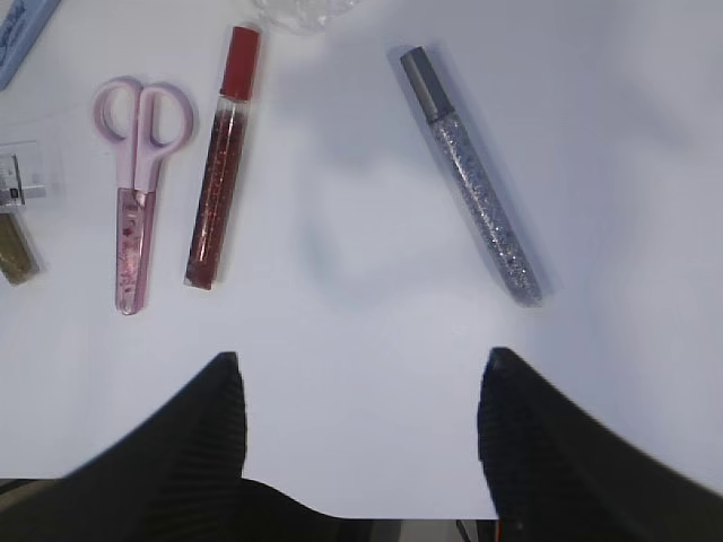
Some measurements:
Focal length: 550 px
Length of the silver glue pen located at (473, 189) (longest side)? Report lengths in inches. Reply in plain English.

At full length, the silver glue pen located at (473, 189) measures close to 5.0 inches.

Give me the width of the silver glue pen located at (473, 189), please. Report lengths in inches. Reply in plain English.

The width of the silver glue pen located at (473, 189) is 0.5 inches.

